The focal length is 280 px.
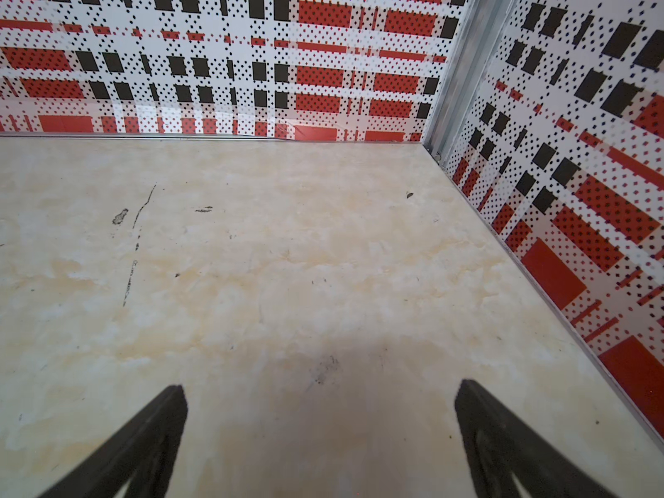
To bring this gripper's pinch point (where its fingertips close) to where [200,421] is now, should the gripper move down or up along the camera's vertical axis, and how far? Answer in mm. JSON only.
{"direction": "down", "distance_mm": 45}

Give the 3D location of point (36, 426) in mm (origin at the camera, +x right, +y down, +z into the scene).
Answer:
(-162, 91, 147)

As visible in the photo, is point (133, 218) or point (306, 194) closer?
point (133, 218)

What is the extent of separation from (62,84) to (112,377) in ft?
1.329

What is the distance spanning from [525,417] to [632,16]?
0.312 meters

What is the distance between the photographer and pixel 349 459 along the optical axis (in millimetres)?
159

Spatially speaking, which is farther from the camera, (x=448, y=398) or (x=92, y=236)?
(x=92, y=236)

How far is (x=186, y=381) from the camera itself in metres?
0.172

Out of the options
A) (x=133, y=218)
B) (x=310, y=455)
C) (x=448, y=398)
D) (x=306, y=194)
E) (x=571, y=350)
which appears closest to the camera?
(x=310, y=455)

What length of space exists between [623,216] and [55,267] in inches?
18.75

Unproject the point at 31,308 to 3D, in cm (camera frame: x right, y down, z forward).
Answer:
(-21.4, 3.9, 18.9)

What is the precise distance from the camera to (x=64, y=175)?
28.7 cm

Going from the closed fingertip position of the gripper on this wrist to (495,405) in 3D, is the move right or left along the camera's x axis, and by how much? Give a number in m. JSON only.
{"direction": "right", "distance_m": 0.050}

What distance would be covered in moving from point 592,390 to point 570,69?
28.0 cm

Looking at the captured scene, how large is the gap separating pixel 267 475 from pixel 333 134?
0.416 metres

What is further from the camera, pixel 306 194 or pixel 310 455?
pixel 306 194

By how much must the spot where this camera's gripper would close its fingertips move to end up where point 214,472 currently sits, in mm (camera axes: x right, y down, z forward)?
(-56, 61, 51)

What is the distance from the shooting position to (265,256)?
9.76 inches

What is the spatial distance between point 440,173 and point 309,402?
317mm

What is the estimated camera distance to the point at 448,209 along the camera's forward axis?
327 millimetres

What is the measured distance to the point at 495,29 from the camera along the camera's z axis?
364 millimetres

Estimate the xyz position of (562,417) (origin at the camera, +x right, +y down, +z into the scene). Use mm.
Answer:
(148, 102, 190)

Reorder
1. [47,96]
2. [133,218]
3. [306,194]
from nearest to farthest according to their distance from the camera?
[133,218], [306,194], [47,96]

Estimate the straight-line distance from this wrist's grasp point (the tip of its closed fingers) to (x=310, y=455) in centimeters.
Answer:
8.6

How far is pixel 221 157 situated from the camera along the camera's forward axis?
34.4 cm

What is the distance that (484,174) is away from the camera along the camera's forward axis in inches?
15.87

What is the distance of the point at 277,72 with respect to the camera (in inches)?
15.33
